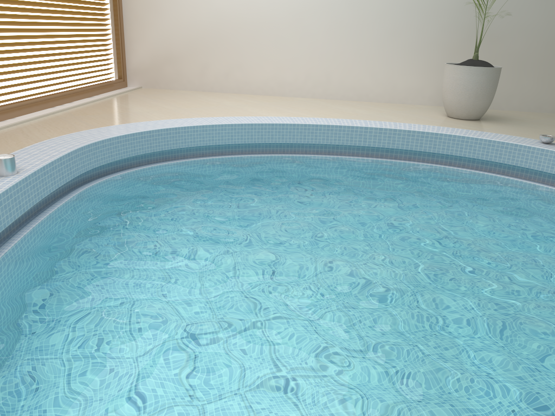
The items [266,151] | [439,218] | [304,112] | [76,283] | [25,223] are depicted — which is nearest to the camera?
[76,283]

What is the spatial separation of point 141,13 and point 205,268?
5.69 m

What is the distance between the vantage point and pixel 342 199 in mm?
3747

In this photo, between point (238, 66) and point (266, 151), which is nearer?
point (266, 151)

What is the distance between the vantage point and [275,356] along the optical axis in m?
1.93

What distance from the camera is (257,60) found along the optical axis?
23.2ft

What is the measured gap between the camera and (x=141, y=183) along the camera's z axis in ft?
12.8

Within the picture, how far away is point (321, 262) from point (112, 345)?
1224 mm

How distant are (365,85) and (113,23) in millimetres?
3833

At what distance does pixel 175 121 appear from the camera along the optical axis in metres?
4.63

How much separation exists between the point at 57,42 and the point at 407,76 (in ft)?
15.4

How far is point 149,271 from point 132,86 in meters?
5.59

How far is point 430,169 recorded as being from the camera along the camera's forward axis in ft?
15.4

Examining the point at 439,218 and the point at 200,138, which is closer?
the point at 439,218

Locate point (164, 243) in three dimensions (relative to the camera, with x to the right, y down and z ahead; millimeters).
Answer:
(-673, 211, 2863)

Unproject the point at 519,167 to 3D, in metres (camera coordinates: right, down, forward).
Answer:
(2.28, -0.39, 4.53)

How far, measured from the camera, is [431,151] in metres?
4.80

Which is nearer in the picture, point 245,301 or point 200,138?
point 245,301

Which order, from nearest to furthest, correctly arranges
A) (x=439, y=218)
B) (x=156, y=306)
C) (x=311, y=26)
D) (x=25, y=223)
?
(x=156, y=306)
(x=25, y=223)
(x=439, y=218)
(x=311, y=26)

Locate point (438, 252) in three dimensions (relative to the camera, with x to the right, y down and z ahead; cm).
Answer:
(97, 27, 292)

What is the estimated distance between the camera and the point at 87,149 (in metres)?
3.67

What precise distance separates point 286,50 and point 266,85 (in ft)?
1.92

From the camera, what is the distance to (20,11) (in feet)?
17.2
